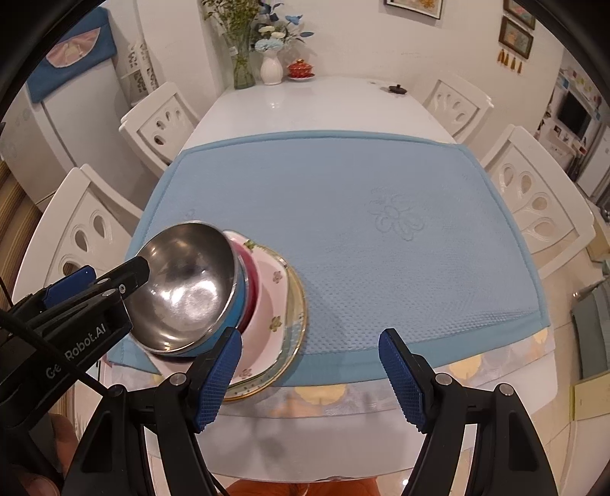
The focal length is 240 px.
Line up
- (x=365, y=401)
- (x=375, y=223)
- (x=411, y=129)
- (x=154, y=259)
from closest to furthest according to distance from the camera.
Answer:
(x=154, y=259)
(x=365, y=401)
(x=375, y=223)
(x=411, y=129)

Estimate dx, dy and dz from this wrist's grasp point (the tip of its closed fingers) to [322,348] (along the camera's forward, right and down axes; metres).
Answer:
(0.127, 0.017, 0.051)

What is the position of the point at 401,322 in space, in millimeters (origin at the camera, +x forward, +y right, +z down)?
(266, 116, 62)

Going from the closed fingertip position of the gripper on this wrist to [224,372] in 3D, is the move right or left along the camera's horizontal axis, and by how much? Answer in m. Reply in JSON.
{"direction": "left", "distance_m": 0.037}

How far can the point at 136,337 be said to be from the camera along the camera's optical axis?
5.68 inches

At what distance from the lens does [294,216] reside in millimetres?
349

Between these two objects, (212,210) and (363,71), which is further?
(363,71)

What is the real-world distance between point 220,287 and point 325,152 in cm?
36.3

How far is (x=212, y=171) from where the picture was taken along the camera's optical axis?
415mm

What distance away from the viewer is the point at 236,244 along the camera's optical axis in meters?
0.220

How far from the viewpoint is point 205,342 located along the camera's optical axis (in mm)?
149

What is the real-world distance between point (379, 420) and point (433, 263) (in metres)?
0.221

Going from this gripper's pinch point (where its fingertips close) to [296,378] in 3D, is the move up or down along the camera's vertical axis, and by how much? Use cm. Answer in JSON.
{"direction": "down", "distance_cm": 8.0}

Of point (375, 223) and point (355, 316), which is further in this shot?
point (375, 223)

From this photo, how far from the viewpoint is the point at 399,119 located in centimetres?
54.0

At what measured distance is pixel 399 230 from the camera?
13.05 inches

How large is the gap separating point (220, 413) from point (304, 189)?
0.352 m

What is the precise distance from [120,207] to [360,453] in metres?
0.630

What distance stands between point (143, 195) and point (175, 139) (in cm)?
62.8

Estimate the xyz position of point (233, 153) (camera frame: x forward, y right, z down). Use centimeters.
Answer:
(43.9, -15.4, -24.8)

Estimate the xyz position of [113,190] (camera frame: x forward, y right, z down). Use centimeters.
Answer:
(37.8, -43.7, -18.3)

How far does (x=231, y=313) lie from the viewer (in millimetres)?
158

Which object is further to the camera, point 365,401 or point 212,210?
point 212,210

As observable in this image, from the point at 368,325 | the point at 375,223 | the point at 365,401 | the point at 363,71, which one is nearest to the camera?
the point at 365,401

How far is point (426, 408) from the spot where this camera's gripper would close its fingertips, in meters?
0.077

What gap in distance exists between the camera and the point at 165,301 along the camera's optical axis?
0.187m

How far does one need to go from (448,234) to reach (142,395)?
40.5cm
